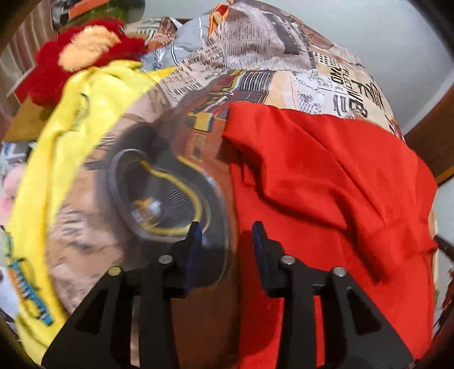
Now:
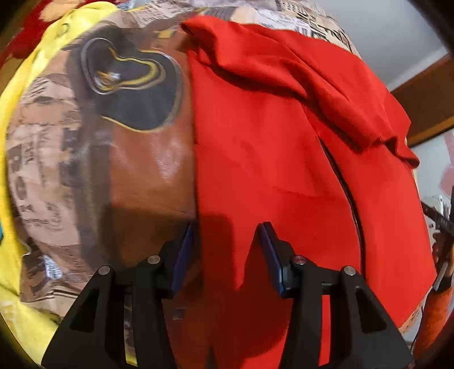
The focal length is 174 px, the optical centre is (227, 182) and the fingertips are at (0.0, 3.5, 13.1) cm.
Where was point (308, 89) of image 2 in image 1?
[349, 223]
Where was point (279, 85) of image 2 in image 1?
[324, 222]
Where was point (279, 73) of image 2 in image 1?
[325, 206]
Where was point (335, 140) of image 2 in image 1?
[362, 273]
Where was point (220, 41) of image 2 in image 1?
[267, 163]
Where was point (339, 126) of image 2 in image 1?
[370, 262]
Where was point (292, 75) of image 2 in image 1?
[337, 206]
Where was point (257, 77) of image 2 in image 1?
[304, 213]
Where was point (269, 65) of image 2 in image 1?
[316, 194]
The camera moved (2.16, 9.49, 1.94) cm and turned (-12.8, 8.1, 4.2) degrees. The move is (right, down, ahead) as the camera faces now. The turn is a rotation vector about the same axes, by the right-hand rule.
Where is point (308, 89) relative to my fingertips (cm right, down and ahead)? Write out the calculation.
Match in image 1: (349, 223)
Lens distortion: too large to triangulate
Estimated depth ≈ 14.8 cm
Right of the camera ≈ 8.3 cm
Down from the camera ≈ -9.7 cm
Offset = (right, down, depth) − fingertips = (8.3, -9.7, 14.8) − (0.0, 3.5, 13.1) = (8.3, -13.2, 1.7) cm
Would the fingertips close on that exact spot? no
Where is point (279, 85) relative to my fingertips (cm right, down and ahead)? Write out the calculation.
Match in image 1: (324, 222)
Lens distortion: too large to triangulate
Estimated depth ≈ 15.4 cm
Right of the camera ≈ 5.4 cm
Down from the camera ≈ -10.0 cm
Offset = (right, down, depth) − fingertips = (5.4, -10.0, 15.4) − (0.0, 3.5, 13.1) = (5.4, -13.5, 2.3) cm
Would the fingertips close on that exact spot? no
